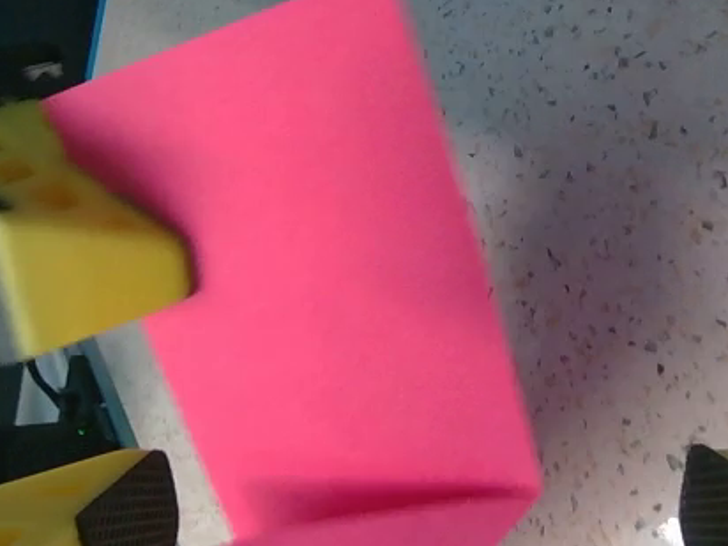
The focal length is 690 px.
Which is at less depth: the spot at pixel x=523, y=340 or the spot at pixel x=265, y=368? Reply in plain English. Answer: Comparing the spot at pixel x=523, y=340 and the spot at pixel x=265, y=368, the smaller distance from the camera belongs to the spot at pixel x=265, y=368.
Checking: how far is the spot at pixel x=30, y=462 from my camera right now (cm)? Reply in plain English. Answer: The spot at pixel x=30, y=462 has a depth from the camera of 48.3 cm.
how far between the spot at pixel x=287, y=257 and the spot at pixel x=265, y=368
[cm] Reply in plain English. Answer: Between the spot at pixel x=287, y=257 and the spot at pixel x=265, y=368, the distance is 2.9 cm.
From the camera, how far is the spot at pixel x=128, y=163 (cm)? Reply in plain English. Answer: The spot at pixel x=128, y=163 is at a depth of 15.1 cm.
